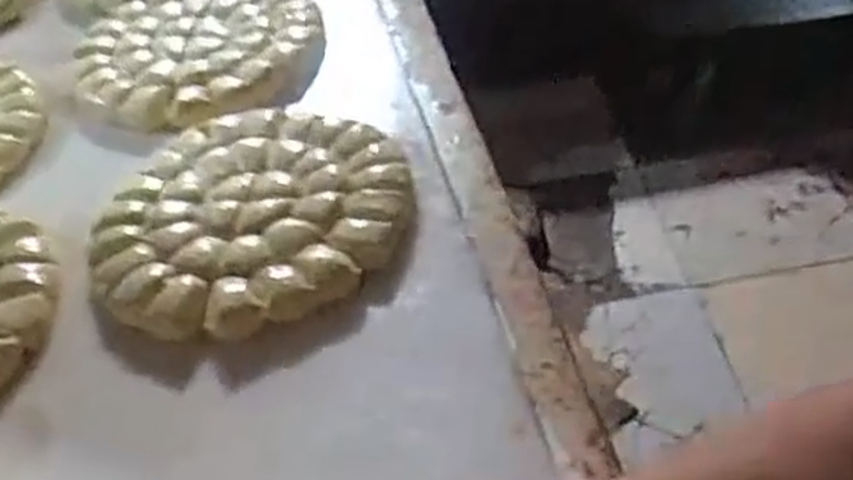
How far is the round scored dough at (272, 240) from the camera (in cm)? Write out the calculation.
Opposite edges: (89, 277), (411, 167)
Physical size ≈ 29.6 cm
Apparent size = √((411 − 89)² + (277 − 167)²) = 340 px
Focal length ≈ 970 px
Distance from the camera = focal length × physical size ÷ apparent size = 970 × 29.6 ÷ 340 = 84.4 cm
